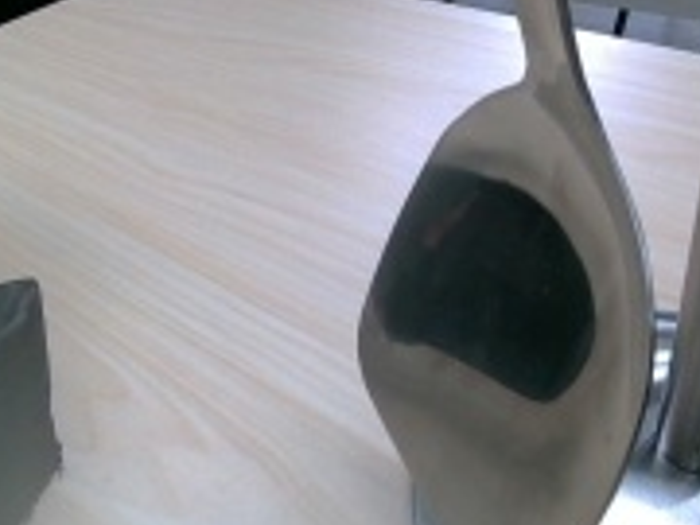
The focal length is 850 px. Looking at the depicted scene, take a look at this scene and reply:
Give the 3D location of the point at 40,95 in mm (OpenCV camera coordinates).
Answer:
(-179, -97, 484)

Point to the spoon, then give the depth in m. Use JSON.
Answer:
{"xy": [511, 363], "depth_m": 0.161}

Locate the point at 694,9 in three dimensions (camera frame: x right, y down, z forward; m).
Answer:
(0.573, -0.422, 1.416)

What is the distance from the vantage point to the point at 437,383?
187 millimetres

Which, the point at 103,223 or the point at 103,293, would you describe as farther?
the point at 103,223

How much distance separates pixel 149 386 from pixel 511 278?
0.552ft

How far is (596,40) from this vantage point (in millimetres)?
474

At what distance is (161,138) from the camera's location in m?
0.430

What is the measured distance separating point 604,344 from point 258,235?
232 mm

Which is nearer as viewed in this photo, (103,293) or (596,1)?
(103,293)

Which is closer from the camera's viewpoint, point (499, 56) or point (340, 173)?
point (340, 173)

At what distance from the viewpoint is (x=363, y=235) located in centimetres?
34.7

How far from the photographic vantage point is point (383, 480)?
24.8cm

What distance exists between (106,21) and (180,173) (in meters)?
0.223

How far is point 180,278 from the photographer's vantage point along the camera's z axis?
336 millimetres

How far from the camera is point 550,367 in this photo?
15.1 centimetres

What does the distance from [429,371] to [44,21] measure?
497 millimetres

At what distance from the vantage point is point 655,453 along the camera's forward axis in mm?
235
